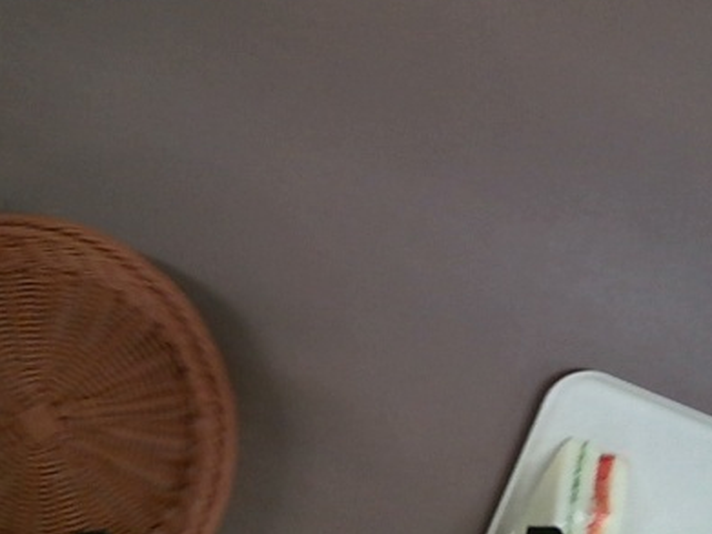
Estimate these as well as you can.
Camera-to-empty basket seen at x=2, y=403 range, in m? Reply in plain English. -> About 0.524 m.
How far into the scene is the sandwich seen at x=578, y=513, counting from the camera, in m? Reply in plain English. -> Estimated at 0.504 m.
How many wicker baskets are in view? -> Just one
Please give distance of the spot at x=492, y=440 from the empty basket seen at x=2, y=403. (Unit: m) Reply in plain English. -> 0.357 m or so.
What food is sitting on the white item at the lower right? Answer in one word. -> Sandwich
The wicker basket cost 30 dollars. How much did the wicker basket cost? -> The wicker basket cost 30 dollars.
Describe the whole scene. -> A round reddish-brown wicker basket is partly visible at the left on a plain grey-brown surface. At the lower right is the corner of a white tray holding a sandwich with green and red layers. The rest of the surface is bare.
0.3 m — is the spot at x=492, y=440 closer than that to the camera? -> No
